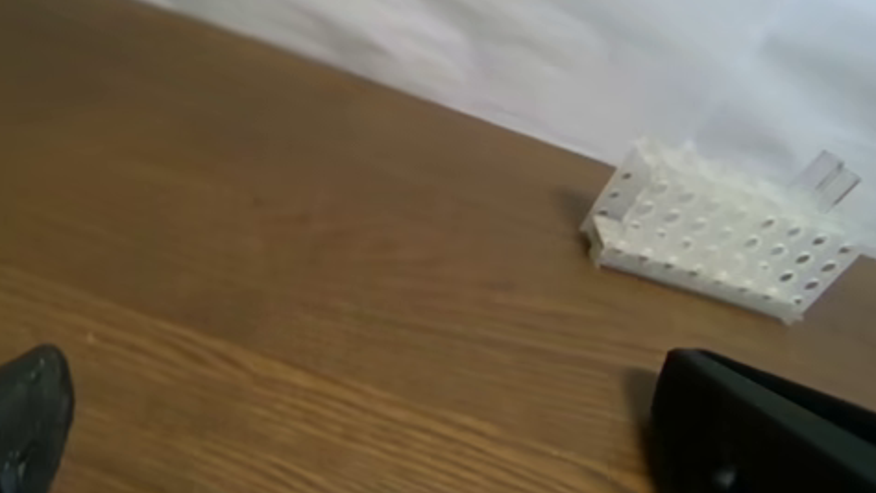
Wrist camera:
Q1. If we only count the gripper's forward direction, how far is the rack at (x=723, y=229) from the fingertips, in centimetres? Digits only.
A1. 32.2

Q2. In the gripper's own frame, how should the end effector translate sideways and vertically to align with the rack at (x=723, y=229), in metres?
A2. 0.253 right, then 0.169 down

